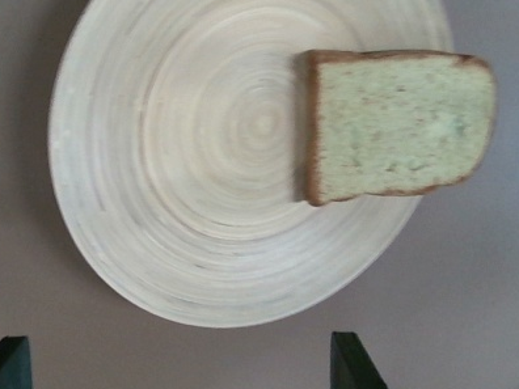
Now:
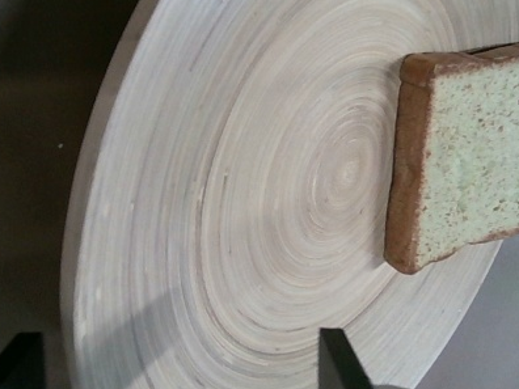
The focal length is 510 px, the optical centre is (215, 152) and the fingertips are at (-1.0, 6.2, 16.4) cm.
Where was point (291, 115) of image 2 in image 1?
[211, 76]
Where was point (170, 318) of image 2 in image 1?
[118, 174]
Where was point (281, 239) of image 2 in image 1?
[207, 155]
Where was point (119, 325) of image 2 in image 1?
[81, 157]
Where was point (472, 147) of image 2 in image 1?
[359, 117]
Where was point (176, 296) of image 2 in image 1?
[123, 163]
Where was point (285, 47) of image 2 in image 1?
[199, 32]
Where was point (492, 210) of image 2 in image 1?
[385, 170]
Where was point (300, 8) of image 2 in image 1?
[207, 11]
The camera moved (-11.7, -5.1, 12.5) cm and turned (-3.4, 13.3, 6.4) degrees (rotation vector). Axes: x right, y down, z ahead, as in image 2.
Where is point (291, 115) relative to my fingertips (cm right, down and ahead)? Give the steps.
Match in image 1: (211, 76)
Lens distortion: small
With the camera's turn undone = (211, 76) rotated by (3.4, -13.3, -6.4) degrees = (79, 50)
Shift in x = 79 − 291 = -212 px
Pixels from centre = 79 − 215 = -136 px
Depth = (focal length × move right − pixels from centre × move ahead) ÷ shift = (510 × (-11.7) − (-136) × 12.5) ÷ (-212) = (-5967 − (-1700)) ÷ (-212) = -4267 ÷ (-212) = 20.1 cm
Right of the camera = (x − centre x) × depth ÷ focal length = (291 − 215) × 20.1 ÷ 510 = 3.0 cm
Down from the camera = (y − centre y) × depth ÷ focal length = (115 − 152) × 20.1 ÷ 510 = -1.5 cm
From the fingertips = (right, down, depth) − fingertips = (3.0, -1.5, 20.1) − (-1.0, 6.2, 16.4) = (4.0, -7.7, 3.7) cm
Between the fingers? no
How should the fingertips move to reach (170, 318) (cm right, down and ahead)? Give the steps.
Match in image 1: (118, 174)
Lens distortion: small
With the camera's turn undone = (118, 174) rotated by (3.4, -13.3, -6.4) degrees = (-11, 163)
Shift in x = -11 − 170 = -181 px
Pixels from centre = -11 − 215 = -226 px
Depth = (focal length × move right − pixels from centre × move ahead) ÷ shift = (510 × (-11.7) − (-226) × 12.5) ÷ (-181) = (-5967 − (-2825)) ÷ (-181) = -3142 ÷ (-181) = 17.4 cm
Right of the camera = (x − centre x) × depth ÷ focal length = (170 − 215) × 17.4 ÷ 510 = -1.5 cm
Down from the camera = (y − centre y) × depth ÷ focal length = (318 − 152) × 17.4 ÷ 510 = 5.7 cm
From the fingertips = (right, down, depth) − fingertips = (-1.5, 5.7, 17.4) − (-1.0, 6.2, 16.4) = (-0.5, -0.5, 1.0) cm
Between the fingers? maybe
